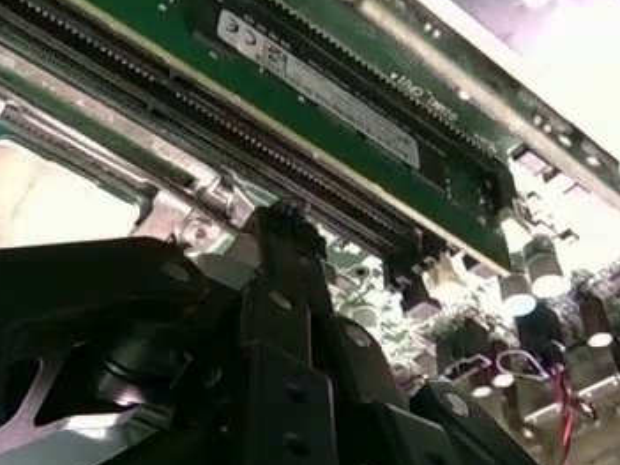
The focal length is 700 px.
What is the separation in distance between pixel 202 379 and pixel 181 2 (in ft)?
0.210

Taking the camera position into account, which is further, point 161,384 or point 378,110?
point 378,110

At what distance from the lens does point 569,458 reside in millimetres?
211

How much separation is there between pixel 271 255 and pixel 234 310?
26 millimetres

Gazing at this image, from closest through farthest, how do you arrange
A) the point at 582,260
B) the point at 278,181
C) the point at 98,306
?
the point at 98,306 < the point at 278,181 < the point at 582,260

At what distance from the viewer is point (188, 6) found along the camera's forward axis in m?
0.122

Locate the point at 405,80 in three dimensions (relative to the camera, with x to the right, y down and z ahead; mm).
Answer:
(19, -31, 152)

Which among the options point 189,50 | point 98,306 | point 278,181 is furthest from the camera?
point 278,181

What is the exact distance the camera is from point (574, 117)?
0.244 ft

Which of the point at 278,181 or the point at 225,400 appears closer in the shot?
the point at 225,400

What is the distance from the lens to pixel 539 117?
7.4 cm

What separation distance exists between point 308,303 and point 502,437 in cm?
4.1

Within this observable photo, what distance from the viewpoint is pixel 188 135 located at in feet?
0.518

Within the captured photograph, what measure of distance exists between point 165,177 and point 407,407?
0.086 m

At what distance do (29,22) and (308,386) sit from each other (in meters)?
0.095

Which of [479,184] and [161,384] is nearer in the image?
[161,384]

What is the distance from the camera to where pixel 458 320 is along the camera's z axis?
0.672 feet

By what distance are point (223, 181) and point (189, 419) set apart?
0.075 m

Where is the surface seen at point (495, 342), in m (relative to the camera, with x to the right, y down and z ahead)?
(0.053, 0.032, 0.208)

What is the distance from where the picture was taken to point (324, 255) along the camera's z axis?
15.6 centimetres

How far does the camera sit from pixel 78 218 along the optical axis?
0.171 meters

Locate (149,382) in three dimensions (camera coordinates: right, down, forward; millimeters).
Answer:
(-25, 24, 108)

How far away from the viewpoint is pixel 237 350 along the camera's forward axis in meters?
0.101
